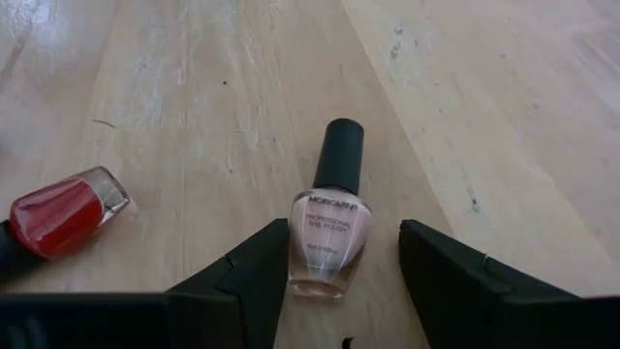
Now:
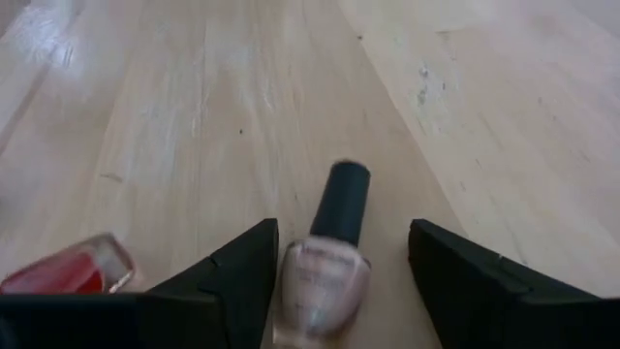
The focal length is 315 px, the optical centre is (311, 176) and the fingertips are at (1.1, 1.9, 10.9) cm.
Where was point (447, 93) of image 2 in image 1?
[418, 49]
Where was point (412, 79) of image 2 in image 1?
[386, 37]
